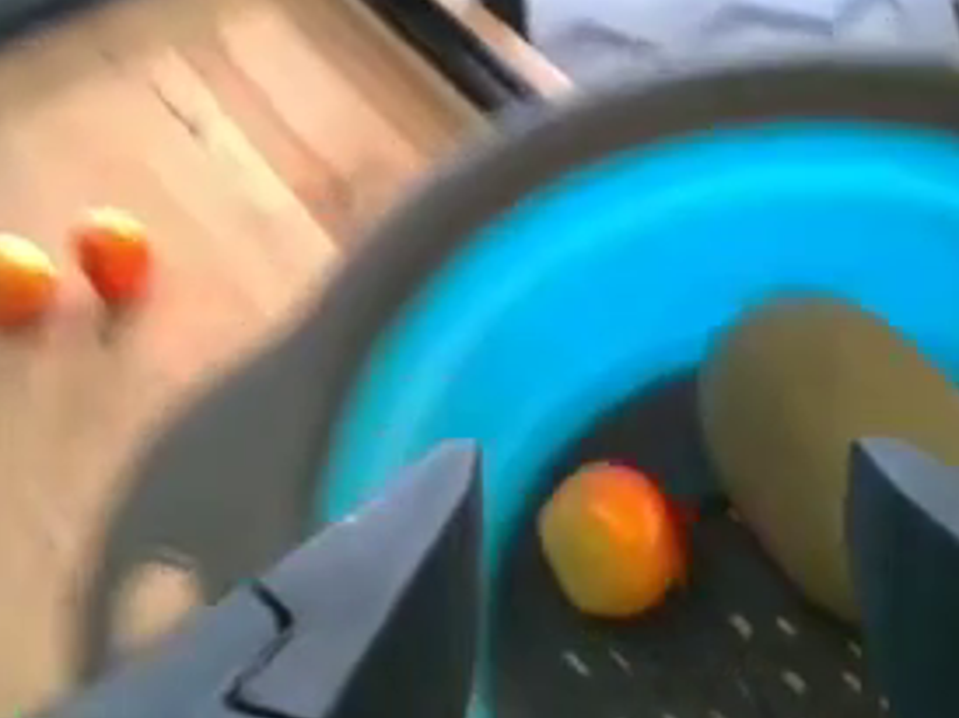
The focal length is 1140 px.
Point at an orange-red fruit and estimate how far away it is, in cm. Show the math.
Position in the image: (610, 534)
Endpoints: (558, 488), (664, 595)
Apparent size = √((664 - 558)² + (595 - 488)²) = 151 px
Actual size ≈ 3.0 cm
Depth = focal length · actual size / apparent size = 1140 · 3.0 / 151 = 22.6 cm
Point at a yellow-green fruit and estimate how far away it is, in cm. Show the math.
Position in the image: (820, 383)
Endpoints: (742, 518), (923, 358)
Apparent size = √((923 - 742)² + (518 - 358)²) = 242 px
Actual size ≈ 4.8 cm
Depth = focal length · actual size / apparent size = 1140 · 4.8 / 242 = 22.6 cm
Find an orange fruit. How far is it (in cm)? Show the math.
Position in the image: (19, 278)
Endpoints: (17, 236), (17, 327)
Apparent size = 327 - 236 = 91 px
Actual size ≈ 3.7 cm
Depth = focal length · actual size / apparent size = 1140 · 3.7 / 91 = 46.4 cm
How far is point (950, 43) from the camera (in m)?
1.865
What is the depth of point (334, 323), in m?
0.194
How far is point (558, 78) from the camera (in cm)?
54.1
